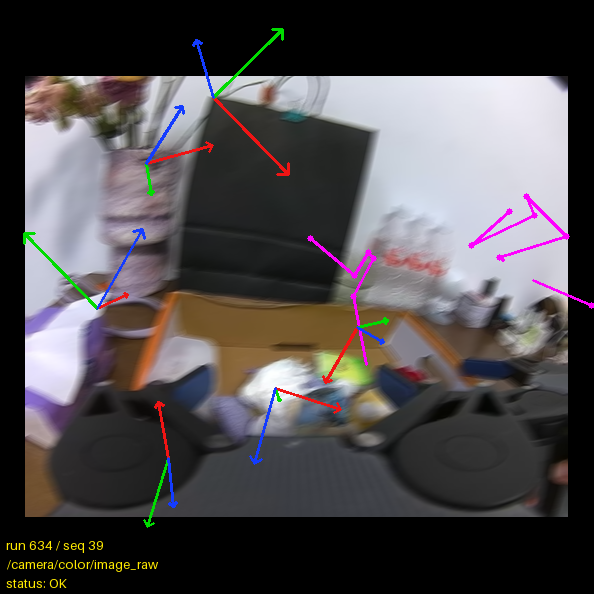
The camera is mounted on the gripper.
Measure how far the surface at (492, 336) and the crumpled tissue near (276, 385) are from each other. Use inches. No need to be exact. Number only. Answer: 26
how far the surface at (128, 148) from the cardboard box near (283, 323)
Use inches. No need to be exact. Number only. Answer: 13
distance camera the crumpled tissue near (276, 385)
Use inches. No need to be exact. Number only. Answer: 8
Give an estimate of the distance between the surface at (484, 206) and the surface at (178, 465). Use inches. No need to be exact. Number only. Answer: 30
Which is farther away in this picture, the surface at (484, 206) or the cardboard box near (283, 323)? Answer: surface at (484, 206)
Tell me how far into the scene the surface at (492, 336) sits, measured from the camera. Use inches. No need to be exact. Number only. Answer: 22
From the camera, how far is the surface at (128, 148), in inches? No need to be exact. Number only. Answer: 10
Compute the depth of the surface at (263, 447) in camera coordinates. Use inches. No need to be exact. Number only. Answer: 2
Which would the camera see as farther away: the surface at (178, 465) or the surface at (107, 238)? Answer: surface at (107, 238)
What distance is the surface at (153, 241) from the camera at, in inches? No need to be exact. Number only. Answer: 13
